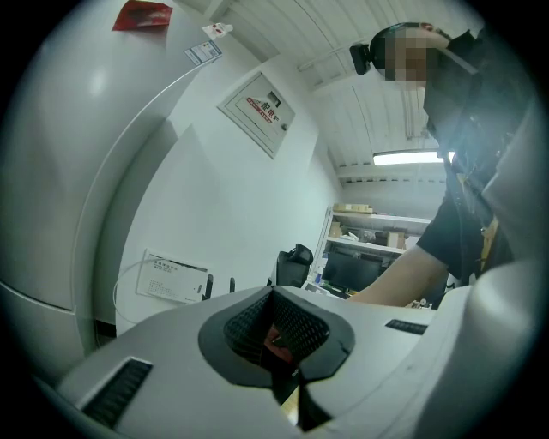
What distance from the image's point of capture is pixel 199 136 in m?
0.507

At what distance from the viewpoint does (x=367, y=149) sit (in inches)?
64.54

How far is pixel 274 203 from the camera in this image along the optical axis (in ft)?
2.911

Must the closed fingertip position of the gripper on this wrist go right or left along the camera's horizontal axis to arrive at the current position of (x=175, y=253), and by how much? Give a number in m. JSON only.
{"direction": "left", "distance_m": 0.449}

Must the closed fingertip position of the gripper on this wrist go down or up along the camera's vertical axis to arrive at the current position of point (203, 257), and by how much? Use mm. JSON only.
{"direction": "down", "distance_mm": 139}

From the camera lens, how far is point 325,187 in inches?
76.18

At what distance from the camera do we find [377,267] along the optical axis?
111.6cm

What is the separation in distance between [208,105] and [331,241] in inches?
81.71

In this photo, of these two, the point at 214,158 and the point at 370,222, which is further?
the point at 370,222

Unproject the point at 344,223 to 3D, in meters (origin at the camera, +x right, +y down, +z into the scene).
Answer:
(1.278, 0.072, 2.134)

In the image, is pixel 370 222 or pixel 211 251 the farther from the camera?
pixel 370 222

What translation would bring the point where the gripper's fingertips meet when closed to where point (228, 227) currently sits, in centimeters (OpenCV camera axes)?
(-24.5, -0.9, 56.5)

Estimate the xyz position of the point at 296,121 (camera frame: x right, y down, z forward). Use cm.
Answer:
(20.8, -86.5, 96.9)

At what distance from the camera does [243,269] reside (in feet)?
2.498

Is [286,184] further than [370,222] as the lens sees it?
No

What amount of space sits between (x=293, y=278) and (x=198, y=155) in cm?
112.6

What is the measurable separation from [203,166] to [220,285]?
0.643 meters

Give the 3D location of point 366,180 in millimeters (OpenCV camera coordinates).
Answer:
(1937, -803, 2267)

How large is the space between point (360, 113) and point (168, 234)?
2.237 m

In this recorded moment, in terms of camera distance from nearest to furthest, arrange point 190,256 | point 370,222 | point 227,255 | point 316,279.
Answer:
point 190,256, point 227,255, point 316,279, point 370,222

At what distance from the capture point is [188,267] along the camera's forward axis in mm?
523

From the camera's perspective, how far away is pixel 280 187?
2.988 feet

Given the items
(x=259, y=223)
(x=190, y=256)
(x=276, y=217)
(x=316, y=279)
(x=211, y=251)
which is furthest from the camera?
(x=316, y=279)

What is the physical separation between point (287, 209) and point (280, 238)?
9.10 inches

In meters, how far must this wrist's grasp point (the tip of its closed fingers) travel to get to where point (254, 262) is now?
0.756

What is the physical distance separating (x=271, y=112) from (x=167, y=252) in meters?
1.061

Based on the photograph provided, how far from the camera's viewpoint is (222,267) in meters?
0.667
